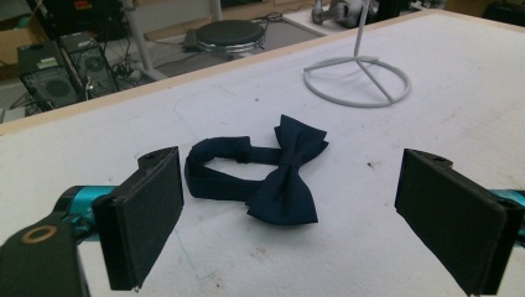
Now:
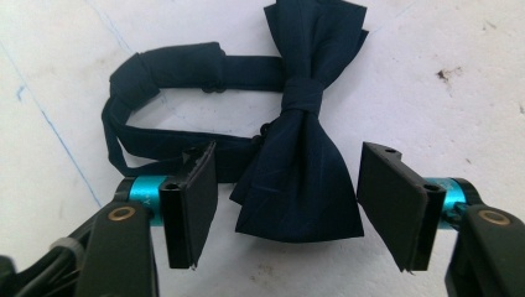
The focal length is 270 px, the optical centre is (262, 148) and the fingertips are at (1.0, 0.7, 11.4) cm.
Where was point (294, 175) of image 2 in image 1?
[281, 195]
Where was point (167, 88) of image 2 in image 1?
[218, 157]
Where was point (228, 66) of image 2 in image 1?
[252, 150]
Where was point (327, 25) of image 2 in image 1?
[305, 136]
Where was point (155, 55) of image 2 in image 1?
[216, 139]
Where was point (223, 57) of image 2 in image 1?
[251, 145]
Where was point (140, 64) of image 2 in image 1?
[208, 143]
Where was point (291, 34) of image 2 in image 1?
[286, 136]
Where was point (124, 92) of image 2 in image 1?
[198, 153]
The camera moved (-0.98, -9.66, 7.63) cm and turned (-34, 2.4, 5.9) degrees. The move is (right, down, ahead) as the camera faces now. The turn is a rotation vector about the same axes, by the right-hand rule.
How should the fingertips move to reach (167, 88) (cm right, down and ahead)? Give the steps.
Same point in image 1: (218, 157)
Lens distortion: small
Corrected for the turn = (218, 157) rotated by (34, -2.4, -5.9) degrees = (189, -15)
Parallax in y = -15 − 88 = -103 px
Pixels from centre = -15 − 148 = -163 px
Depth = (focal length × move down − pixels from centre × move ahead) / parallax = (270 × (-9.66) − (-163) × 7.63) / (-103) = (-2608.2 − (-1243.69)) / (-103) = -1364.51 / (-103) = 13.2 cm
Right of the camera = (x − centre x) × depth / focal length = (167 − 262) × 13.2 / 270 = -4.6 cm
Down from the camera = (y − centre y) × depth / focal length = (88 − 148) × 13.2 / 270 = -2.9 cm
From the fingertips = (right, down, depth) − fingertips = (-4.6, -2.9, 13.2) − (1.0, 0.7, 11.4) = (-5.6, -3.6, 1.8) cm
Would closing now pinch that exact spot? no
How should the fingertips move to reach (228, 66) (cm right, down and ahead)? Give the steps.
Same point in image 1: (252, 150)
Lens distortion: small
Corrected for the turn = (252, 150) rotated by (34, -2.4, -5.9) degrees = (228, -29)
Parallax in y = -29 − 66 = -95 px
Pixels from centre = -29 − 148 = -177 px
Depth = (focal length × move down − pixels from centre × move ahead) / parallax = (270 × (-9.66) − (-177) × 7.63) / (-95) = (-2608.2 − (-1350.51)) / (-95) = -1257.69 / (-95) = 13.2 cm
Right of the camera = (x − centre x) × depth / focal length = (228 − 262) × 13.2 / 270 = -1.7 cm
Down from the camera = (y − centre y) × depth / focal length = (66 − 148) × 13.2 / 270 = -4.0 cm
From the fingertips = (right, down, depth) − fingertips = (-1.7, -4.0, 13.2) − (1.0, 0.7, 11.4) = (-2.7, -4.7, 1.8) cm
Would closing now pinch that exact spot? no
